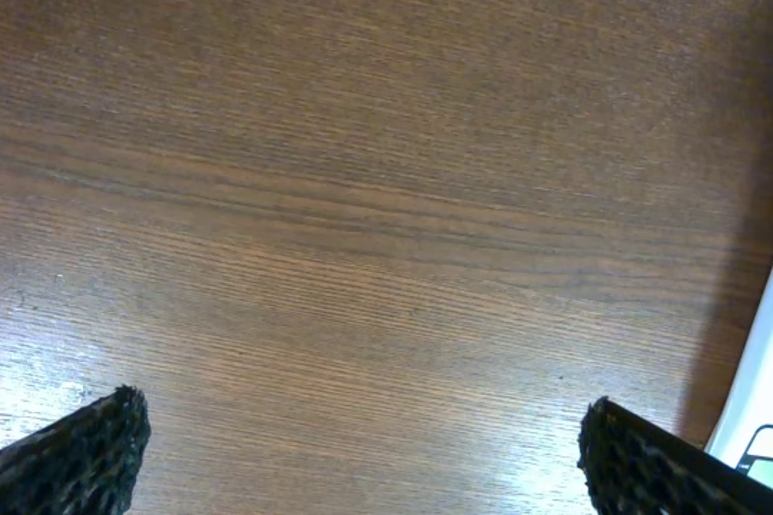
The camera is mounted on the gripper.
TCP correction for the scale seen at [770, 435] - 18 cm right, 9 cm down
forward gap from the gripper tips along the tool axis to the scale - 8 cm
